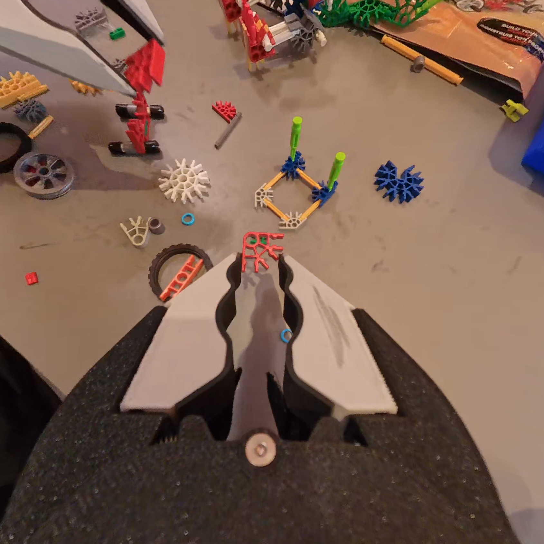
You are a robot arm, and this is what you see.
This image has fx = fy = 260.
> So how far away from us is the spot at 183,177 in this picture?
[A] 4.2 inches [B] 8.1 inches
[B]
> What depth would a depth sensor at the camera report for the spot at 303,283?
[A] 2.1 inches [B] 4.3 inches
[B]
> Measure how far the spot at 141,369 and the spot at 182,304 are from each other.
[A] 1.2 inches [B] 4.9 inches [C] 3.0 inches [D] 1.9 inches
[A]
